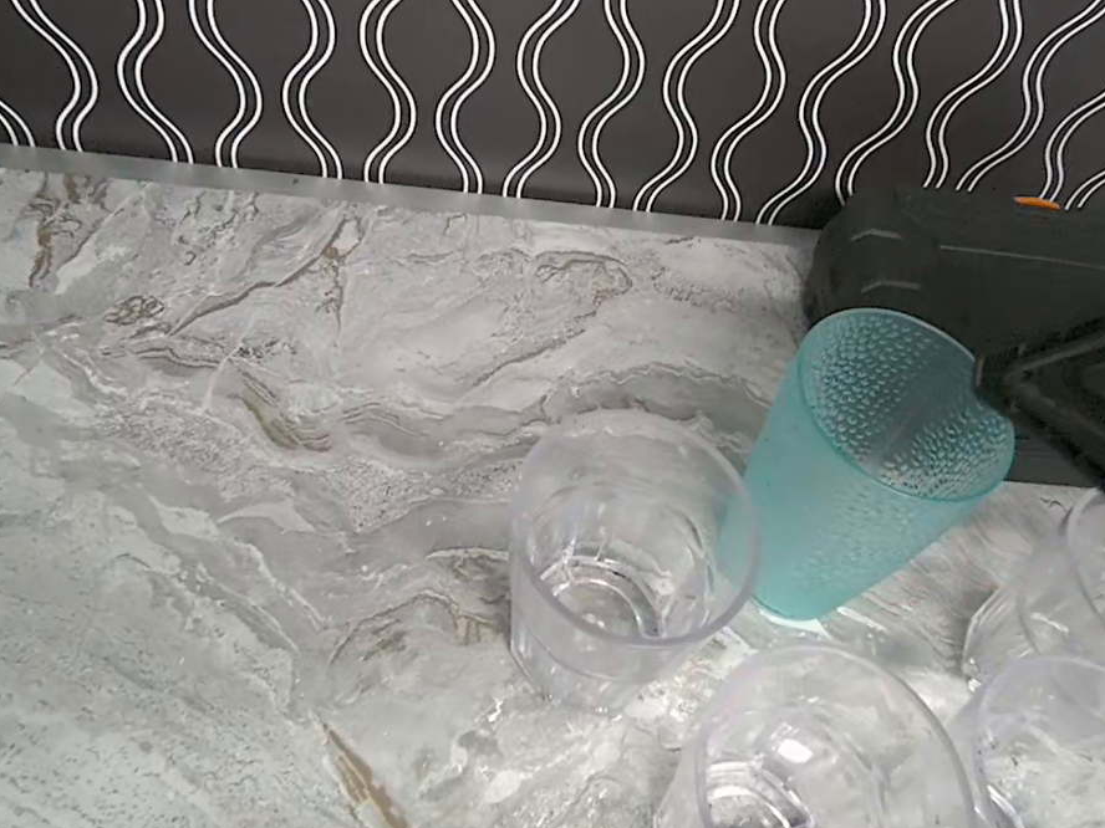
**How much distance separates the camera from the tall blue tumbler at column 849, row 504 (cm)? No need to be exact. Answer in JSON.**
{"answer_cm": 30}

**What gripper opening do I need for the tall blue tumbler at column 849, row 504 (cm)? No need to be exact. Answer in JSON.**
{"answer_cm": 9}

